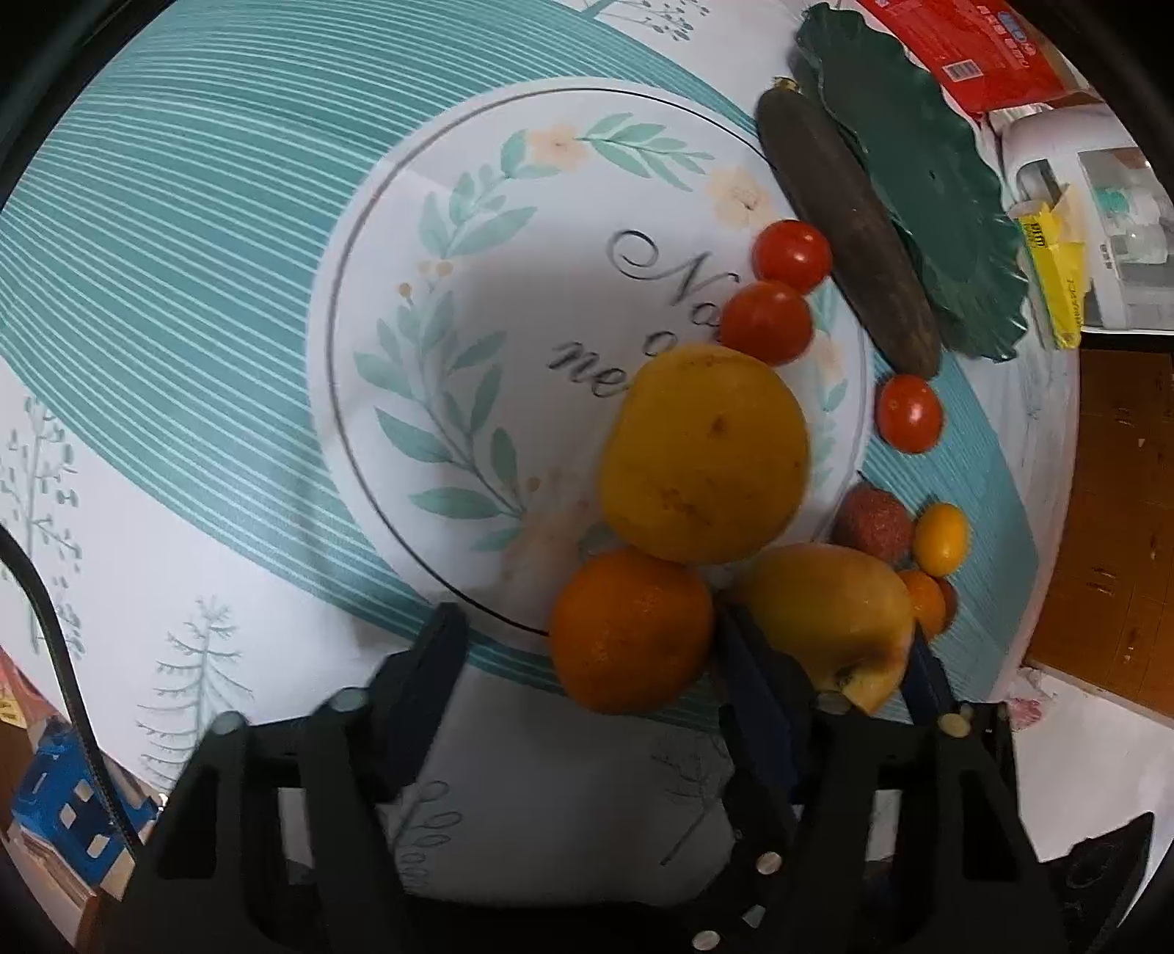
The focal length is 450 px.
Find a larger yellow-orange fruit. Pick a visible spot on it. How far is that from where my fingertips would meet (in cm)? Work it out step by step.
Where the fingertips would meet: at (583, 615), depth ~ 13.1 cm
Larger yellow-orange fruit: at (703, 472), depth ~ 8.9 cm
Forward = object depth - fingertip depth = 8.9 - 13.1 = -4.2 cm
Right of the fingertips ~ 2.4 cm
Down from the fingertips ~ -4.0 cm
Total distance = sqrt(forward**2 + right**2 + down**2) = sqrt((-4.2)**2 + 2.4**2 + (-4.0)**2) = 6.3 cm
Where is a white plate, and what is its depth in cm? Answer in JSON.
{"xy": [552, 233], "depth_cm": 11.4}
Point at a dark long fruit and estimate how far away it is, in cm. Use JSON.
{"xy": [821, 177], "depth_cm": 11.5}
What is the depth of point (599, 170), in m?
0.115
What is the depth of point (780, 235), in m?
0.118
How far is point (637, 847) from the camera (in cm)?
16.1
